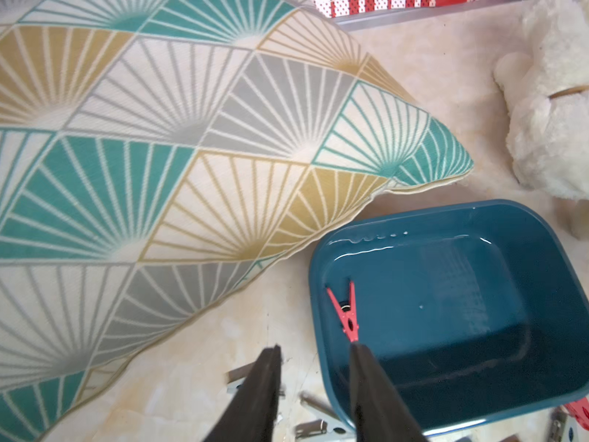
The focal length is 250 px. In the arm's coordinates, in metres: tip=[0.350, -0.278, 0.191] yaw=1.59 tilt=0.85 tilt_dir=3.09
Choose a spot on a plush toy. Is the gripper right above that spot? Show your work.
Plush toy: pixel (575, 153)
Where the gripper would land: (300, 337)
Error right in the picture ≈ 0.268 m
Error up in the picture ≈ 0.156 m
Picture right, in the arm's axes = (cos(yaw), sin(yaw)) = (cos(1.59), sin(1.59)) = (-0.019, 1.000)
Picture up, in the arm's axes = (-sin(yaw), cos(yaw)) = (-1.000, -0.019)
Move = error right · picture right + error up · picture up = 0.268 · (-0.019, 1.000) + 0.156 · (-1.000, -0.019) = (-0.161, 0.265) m
Goal = tip + move = (0.350, -0.278) + (-0.161, 0.265) = (0.189, -0.013) m
Distance to move = √((-0.161)² + 0.265²) = 0.310 m
Lined up (within 0.02 m)? 0.310 ≥ 0.02, so no
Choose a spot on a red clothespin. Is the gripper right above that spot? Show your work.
Red clothespin: pixel (348, 318)
Where the gripper would land: (300, 337)
Error right in the picture ≈ 0.050 m
Error up in the picture ≈ 0.017 m
Picture right, in the arm's axes = (cos(yaw), sin(yaw)) = (cos(1.59), sin(1.59)) = (-0.019, 1.000)
Picture up, in the arm's axes = (-sin(yaw), cos(yaw)) = (-1.000, -0.019)
Move = error right · picture right + error up · picture up = 0.050 · (-0.019, 1.000) + 0.017 · (-1.000, -0.019) = (-0.018, 0.050) m
Goal = tip + move = (0.350, -0.278) + (-0.018, 0.050) = (0.332, -0.228) m
Distance to move = √((-0.018)² + 0.050²) = 0.053 m
Lined up (within 0.02 m)? 0.053 ≥ 0.02, so no
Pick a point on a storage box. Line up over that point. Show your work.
Storage box: pixel (453, 220)
Where the gripper would land: (300, 337)
Error right in the picture ≈ 0.163 m
Error up in the picture ≈ 0.108 m
Picture right, in the arm's axes = (cos(yaw), sin(yaw)) = (cos(1.59), sin(1.59)) = (-0.019, 1.000)
Picture up, in the arm's axes = (-sin(yaw), cos(yaw)) = (-1.000, -0.019)
Move = error right · picture right + error up · picture up = 0.163 · (-0.019, 1.000) + 0.108 · (-1.000, -0.019) = (-0.111, 0.161) m
Goal = tip + move = (0.350, -0.278) + (-0.111, 0.161) = (0.239, -0.117) m
Distance to move = √((-0.111)² + 0.161²) = 0.196 m
Lined up already (within 0.02 m)? 0.196 ≥ 0.02, so no
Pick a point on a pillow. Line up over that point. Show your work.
Pillow: pixel (148, 153)
Where the gripper would land: (300, 337)
Error right in the picture ≈ -0.096 m
Error up in the picture ≈ 0.101 m
Picture right, in the arm's axes = (cos(yaw), sin(yaw)) = (cos(1.59), sin(1.59)) = (-0.019, 1.000)
Picture up, in the arm's axes = (-sin(yaw), cos(yaw)) = (-1.000, -0.019)
Move = error right · picture right + error up · picture up = -0.096 · (-0.019, 1.000) + 0.101 · (-1.000, -0.019) = (-0.099, -0.098) m
Goal = tip + move = (0.350, -0.278) + (-0.099, -0.098) = (0.251, -0.376) m
Distance to move = √((-0.099)² + (-0.098)²) = 0.139 m
Lined up already (within 0.02 m)? 0.139 ≥ 0.02, so no
